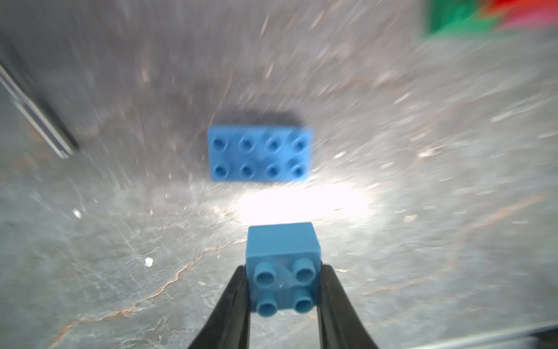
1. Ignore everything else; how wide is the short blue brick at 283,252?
Probably around 0.03 m.
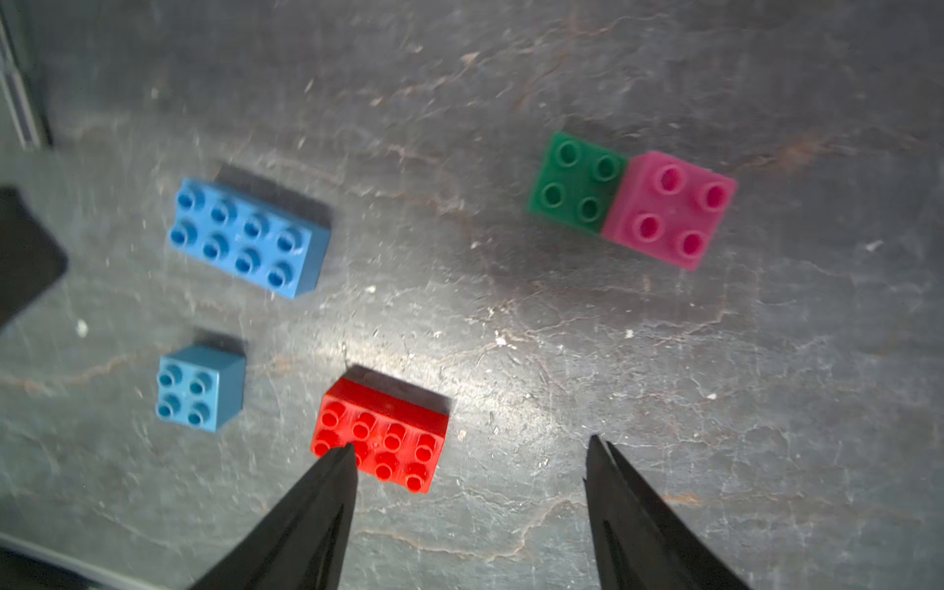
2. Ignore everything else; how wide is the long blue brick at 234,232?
Probably around 0.03 m.
